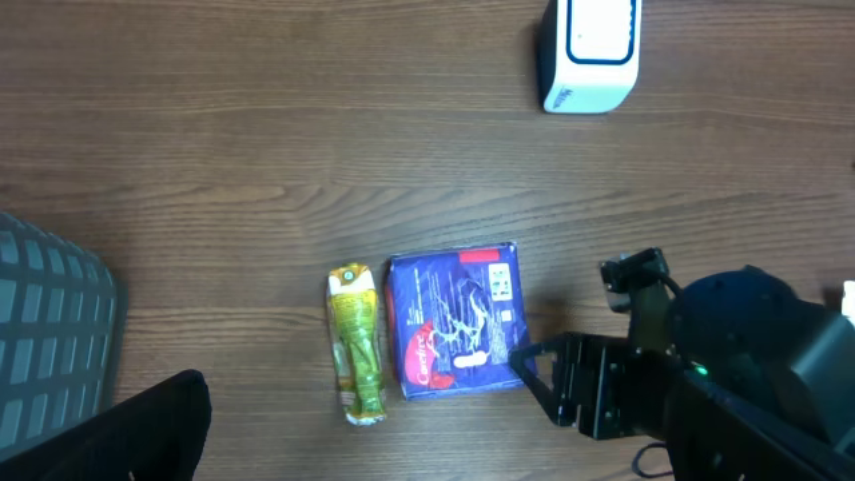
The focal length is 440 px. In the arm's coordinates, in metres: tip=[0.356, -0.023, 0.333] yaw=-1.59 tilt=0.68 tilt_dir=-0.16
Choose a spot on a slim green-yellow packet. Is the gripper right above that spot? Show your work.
Slim green-yellow packet: at (352, 293)
Going straight down, the gripper lands at: (387, 349)
Error right in the picture ~ -0.034 m
Error up in the picture ~ 0.049 m
Picture right, in the arm's axes = (cos(yaw), sin(yaw)) = (cos(-1.59), sin(-1.59)) = (-0.019, -1.000)
Picture up, in the arm's axes = (-sin(yaw), cos(yaw)) = (1.000, -0.019)
Move = error right * picture right + error up * picture up = -0.034 * (-0.019, -1.000) + 0.049 * (1.000, -0.019) = (0.050, 0.033) m
Goal = tip + move = (0.356, -0.023) + (0.050, 0.033) = (0.406, 0.010) m
Length of the move = sqrt(0.050**2 + 0.033**2) = 0.060 m
Lined up (within 0.02 m)? 0.060 >= 0.02, so no
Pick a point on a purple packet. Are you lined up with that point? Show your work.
Purple packet: at (458, 329)
Going straight down, the gripper lands at: (387, 349)
Error right in the picture ~ 0.060 m
Error up in the picture ~ 0.019 m
Picture right, in the arm's axes = (cos(yaw), sin(yaw)) = (cos(-1.59), sin(-1.59)) = (-0.019, -1.000)
Picture up, in the arm's axes = (-sin(yaw), cos(yaw)) = (1.000, -0.019)
Move = error right * picture right + error up * picture up = 0.060 * (-0.019, -1.000) + 0.019 * (1.000, -0.019) = (0.018, -0.060) m
Goal = tip + move = (0.356, -0.023) + (0.018, -0.060) = (0.374, -0.083) m
Length of the move = sqrt(0.018**2 + (-0.060)**2) = 0.063 m
Lined up (within 0.02 m)? 0.063 >= 0.02, so no
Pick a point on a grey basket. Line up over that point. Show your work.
Grey basket: at (63, 295)
Going straight down, the gripper lands at: (387, 349)
Error right in the picture ~ -0.240 m
Error up in the picture ~ 0.037 m
Picture right, in the arm's axes = (cos(yaw), sin(yaw)) = (cos(-1.59), sin(-1.59)) = (-0.019, -1.000)
Picture up, in the arm's axes = (-sin(yaw), cos(yaw)) = (1.000, -0.019)
Move = error right * picture right + error up * picture up = -0.240 * (-0.019, -1.000) + 0.037 * (1.000, -0.019) = (0.042, 0.239) m
Goal = tip + move = (0.356, -0.023) + (0.042, 0.239) = (0.398, 0.216) m
Length of the move = sqrt(0.042**2 + 0.239**2) = 0.243 m
Lined up already (within 0.02 m)? 0.243 >= 0.02, so no
